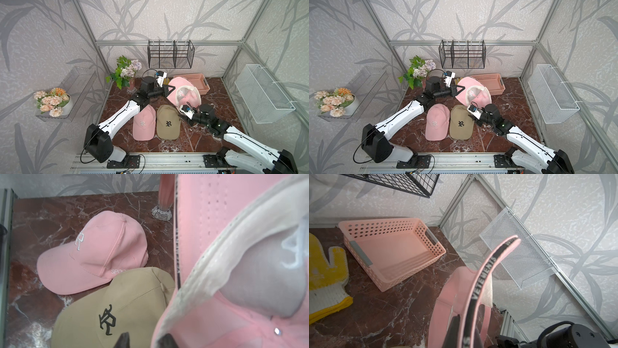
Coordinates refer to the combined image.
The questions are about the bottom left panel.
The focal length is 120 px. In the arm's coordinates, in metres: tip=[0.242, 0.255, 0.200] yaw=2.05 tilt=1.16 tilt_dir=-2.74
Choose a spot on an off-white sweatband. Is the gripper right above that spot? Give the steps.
Off-white sweatband: at (211, 271)
Spot straight below the gripper: (145, 338)
Error right in the image ≈ 0.030 m
Error up in the image ≈ 0.026 m
Image right, in the arm's axes = (cos(yaw), sin(yaw)) = (cos(2.05), sin(2.05)) = (-0.461, 0.887)
Image up, in the arm's axes = (-sin(yaw), cos(yaw)) = (-0.887, -0.461)
Move = error right × image right + error up × image up = 0.030 × (-0.461, 0.887) + 0.026 × (-0.887, -0.461) = (-0.037, 0.015) m
Goal = tip + move = (0.242, 0.255) + (-0.037, 0.015) = (0.205, 0.270) m
Distance to move = √((-0.037)² + 0.015²) = 0.040 m
Lined up (within 0.02 m)? 0.040 ≥ 0.02, so no
